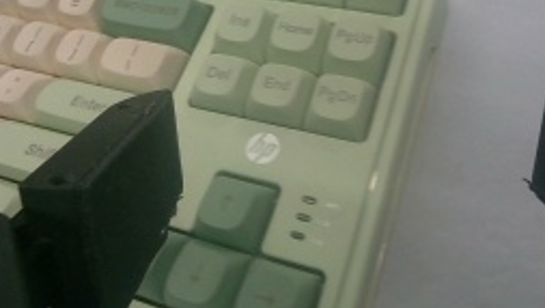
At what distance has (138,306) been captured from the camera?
0.125 m

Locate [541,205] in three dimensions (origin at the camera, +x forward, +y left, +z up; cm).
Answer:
(13.6, -8.2, -1.6)

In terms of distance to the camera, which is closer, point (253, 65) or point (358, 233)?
point (358, 233)

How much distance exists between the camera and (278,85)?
0.138 metres

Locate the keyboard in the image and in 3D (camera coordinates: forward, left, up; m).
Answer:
[300,76], at (0.137, -0.009, 0.023)

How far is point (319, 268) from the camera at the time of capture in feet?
0.393

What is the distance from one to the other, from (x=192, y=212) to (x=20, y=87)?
7.6 cm

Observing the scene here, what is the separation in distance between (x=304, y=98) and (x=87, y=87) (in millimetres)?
72

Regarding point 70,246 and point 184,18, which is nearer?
point 70,246

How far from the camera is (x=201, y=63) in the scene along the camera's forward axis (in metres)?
0.154

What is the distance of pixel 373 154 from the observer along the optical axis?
12.8 centimetres

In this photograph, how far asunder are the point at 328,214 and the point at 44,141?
0.089 m

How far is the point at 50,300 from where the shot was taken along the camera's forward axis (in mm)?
74

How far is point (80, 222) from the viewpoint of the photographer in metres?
0.069

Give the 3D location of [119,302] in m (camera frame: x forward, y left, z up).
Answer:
(0.078, 0.023, -0.023)

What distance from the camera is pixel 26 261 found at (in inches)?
2.74

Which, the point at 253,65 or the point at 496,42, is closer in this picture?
the point at 253,65

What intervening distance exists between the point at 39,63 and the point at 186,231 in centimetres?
8.4
